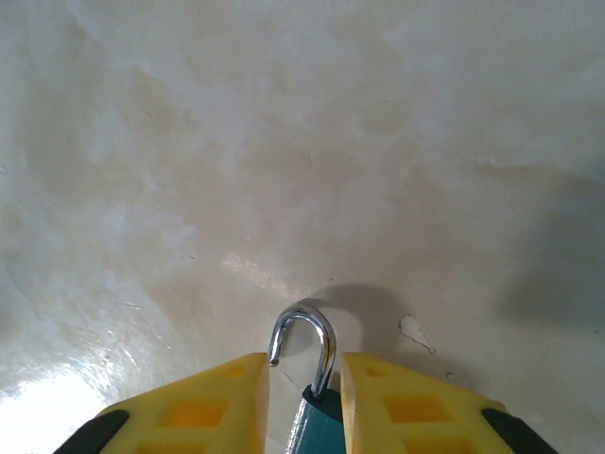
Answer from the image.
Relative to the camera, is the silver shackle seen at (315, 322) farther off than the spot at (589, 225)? yes
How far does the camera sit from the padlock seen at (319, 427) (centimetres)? 10.4 cm
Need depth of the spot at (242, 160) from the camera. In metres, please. 0.111 m
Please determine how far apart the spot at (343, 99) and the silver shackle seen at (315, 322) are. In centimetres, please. 6.1 cm
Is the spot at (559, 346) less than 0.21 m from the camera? yes
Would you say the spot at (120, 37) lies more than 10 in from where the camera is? no
